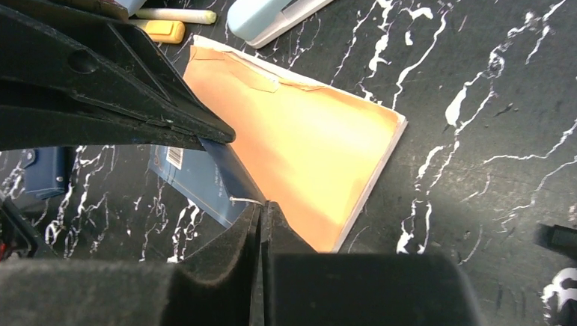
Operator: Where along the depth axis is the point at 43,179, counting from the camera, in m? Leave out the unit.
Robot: 0.417
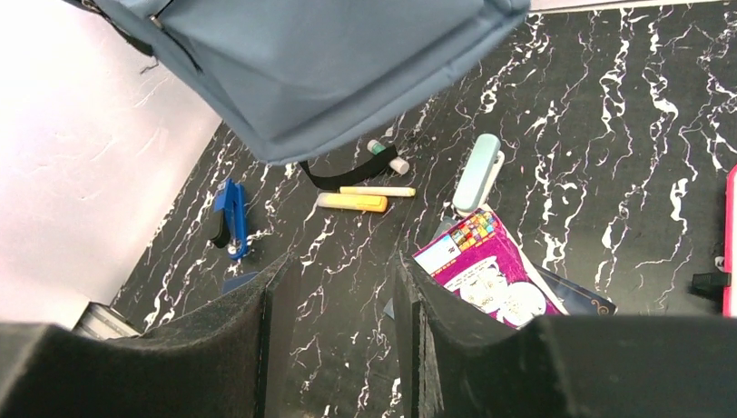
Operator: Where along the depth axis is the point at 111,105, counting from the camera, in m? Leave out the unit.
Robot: 0.716
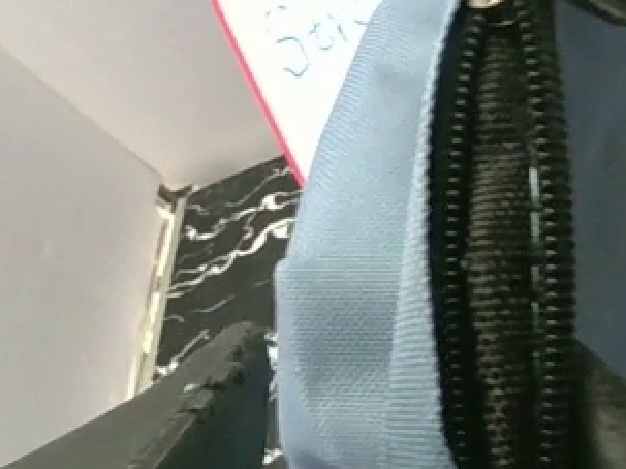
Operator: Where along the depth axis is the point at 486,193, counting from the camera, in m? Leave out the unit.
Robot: 0.100
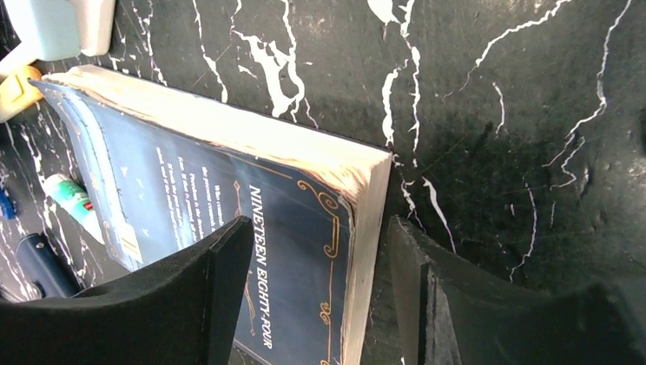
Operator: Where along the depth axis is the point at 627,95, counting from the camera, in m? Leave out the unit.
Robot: 0.095
